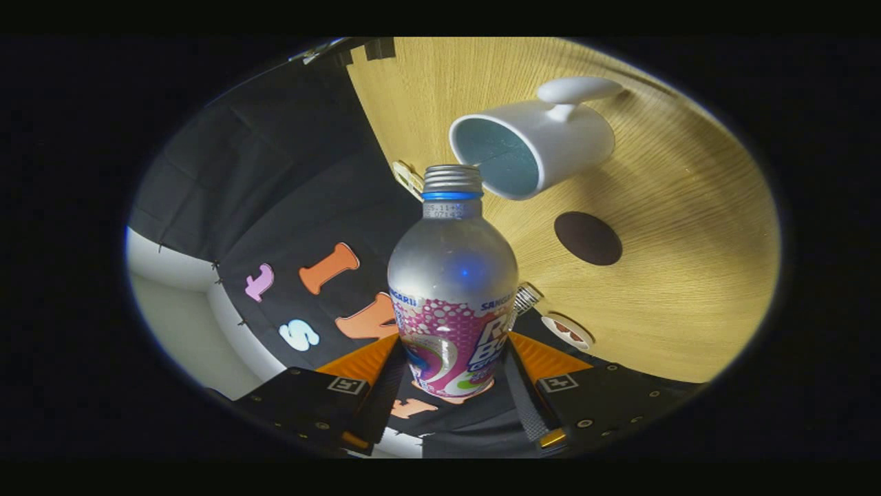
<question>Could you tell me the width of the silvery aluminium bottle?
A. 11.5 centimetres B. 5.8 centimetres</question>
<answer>B.</answer>
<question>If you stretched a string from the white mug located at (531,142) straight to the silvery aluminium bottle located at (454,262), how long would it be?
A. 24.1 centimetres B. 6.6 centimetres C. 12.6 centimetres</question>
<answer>B.</answer>
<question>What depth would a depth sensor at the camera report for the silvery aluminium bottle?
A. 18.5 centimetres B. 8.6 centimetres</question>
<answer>B.</answer>
